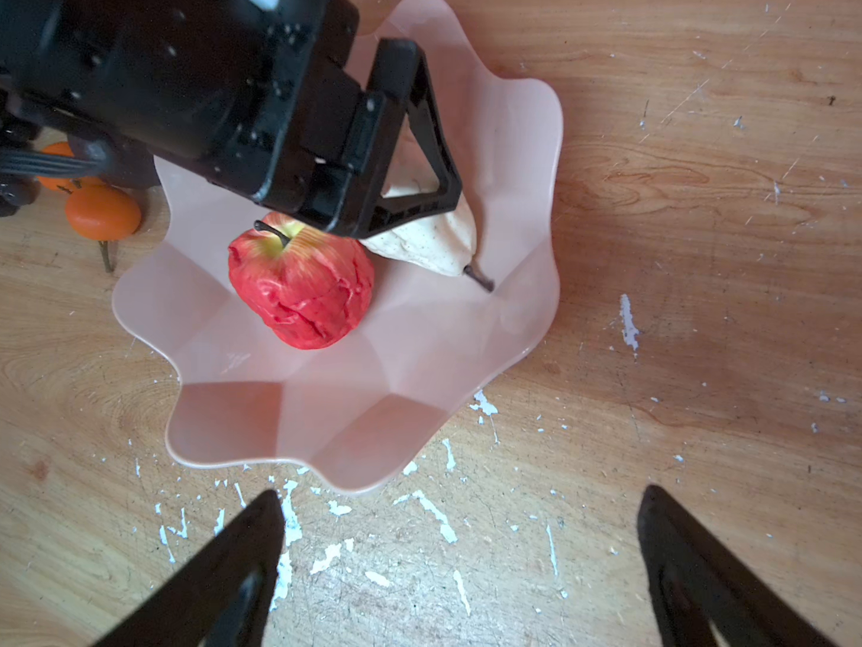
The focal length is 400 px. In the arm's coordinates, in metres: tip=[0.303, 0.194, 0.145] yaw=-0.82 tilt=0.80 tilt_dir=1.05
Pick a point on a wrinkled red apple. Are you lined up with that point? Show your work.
Wrinkled red apple: at (299, 270)
Where the gripper would land, going straight down: (528, 449)
Error right in the image ≈ -0.095 m
Error up in the image ≈ 0.079 m
Image right, in the arm's axes = (cos(yaw), sin(yaw)) = (cos(-0.82), sin(-0.82)) = (0.682, -0.731)
Image up, in the arm's axes = (-sin(yaw), cos(yaw)) = (0.731, 0.682)
Move = error right × image right + error up × image up = -0.095 × (0.682, -0.731) + 0.079 × (0.731, 0.682) = (-0.007, 0.123) m
Target = tip + move = (0.303, 0.194) + (-0.007, 0.123) = (0.296, 0.317) m
Distance to move = √((-0.007)² + 0.123²) = 0.123 m
Lined up (within 0.02 m)? 0.123 ≥ 0.02, so no
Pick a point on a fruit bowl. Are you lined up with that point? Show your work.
Fruit bowl: at (342, 408)
Where the gripper would land, going straight down: (528, 449)
Error right in the image ≈ -0.091 m
Error up in the image ≈ 0.019 m
Image right, in the arm's axes = (cos(yaw), sin(yaw)) = (cos(-0.82), sin(-0.82)) = (0.682, -0.731)
Image up, in the arm's axes = (-sin(yaw), cos(yaw)) = (0.731, 0.682)
Move = error right × image right + error up × image up = -0.091 × (0.682, -0.731) + 0.019 × (0.731, 0.682) = (-0.048, 0.079) m
Target = tip + move = (0.303, 0.194) + (-0.048, 0.079) = (0.255, 0.273) m
Distance to move = √((-0.048)² + 0.079²) = 0.092 m
Lined up (within 0.02 m)? 0.092 ≥ 0.02, so no
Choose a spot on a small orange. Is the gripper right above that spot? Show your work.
Small orange: at (58, 184)
Where the gripper would land, going straight down: (528, 449)
Error right in the image ≈ -0.353 m
Error up in the image ≈ 0.179 m
Image right, in the arm's axes = (cos(yaw), sin(yaw)) = (cos(-0.82), sin(-0.82)) = (0.682, -0.731)
Image up, in the arm's axes = (-sin(yaw), cos(yaw)) = (0.731, 0.682)
Move = error right × image right + error up × image up = -0.353 × (0.682, -0.731) + 0.179 × (0.731, 0.682) = (-0.110, 0.380) m
Target = tip + move = (0.303, 0.194) + (-0.110, 0.380) = (0.193, 0.574) m
Distance to move = √((-0.110)² + 0.380²) = 0.396 m
Lined up (within 0.02 m)? 0.396 ≥ 0.02, so no
